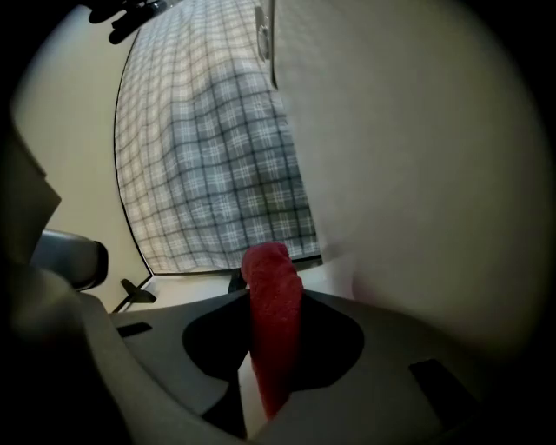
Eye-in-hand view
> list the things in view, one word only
Fabrics
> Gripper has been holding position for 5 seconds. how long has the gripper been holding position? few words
5 seconds
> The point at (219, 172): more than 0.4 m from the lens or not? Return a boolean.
False
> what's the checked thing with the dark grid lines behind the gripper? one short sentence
It looks like a piece of plaid fabric.
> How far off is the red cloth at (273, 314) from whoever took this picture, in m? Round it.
0.07 m
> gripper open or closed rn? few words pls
Looks mostly closed
